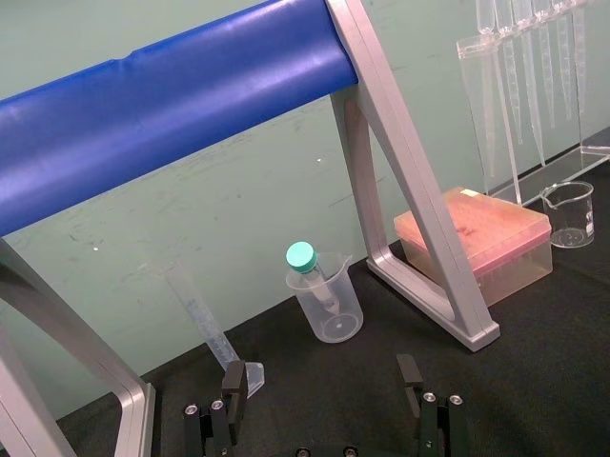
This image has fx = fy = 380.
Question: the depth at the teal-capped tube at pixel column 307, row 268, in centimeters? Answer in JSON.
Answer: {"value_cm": 30.3}

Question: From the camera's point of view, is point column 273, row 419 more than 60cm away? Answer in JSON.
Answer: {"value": false}

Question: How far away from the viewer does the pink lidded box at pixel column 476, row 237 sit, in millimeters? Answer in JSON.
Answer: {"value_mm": 295}

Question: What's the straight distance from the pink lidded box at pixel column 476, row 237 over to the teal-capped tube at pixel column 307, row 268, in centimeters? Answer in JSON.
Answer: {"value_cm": 13.5}

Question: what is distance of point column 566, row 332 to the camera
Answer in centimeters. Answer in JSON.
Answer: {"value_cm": 25.3}

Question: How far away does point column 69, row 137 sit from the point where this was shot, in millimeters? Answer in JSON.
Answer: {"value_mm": 235}

